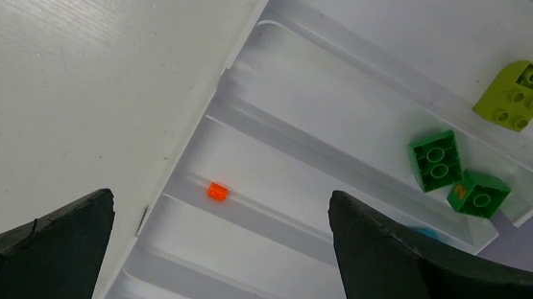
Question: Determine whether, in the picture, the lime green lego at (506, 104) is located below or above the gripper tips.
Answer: above

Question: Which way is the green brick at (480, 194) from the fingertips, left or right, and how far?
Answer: 0.206 m right

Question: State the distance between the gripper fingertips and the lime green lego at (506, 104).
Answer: 0.242 m

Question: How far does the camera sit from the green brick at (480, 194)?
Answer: 0.304 m

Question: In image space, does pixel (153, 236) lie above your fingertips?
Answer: no

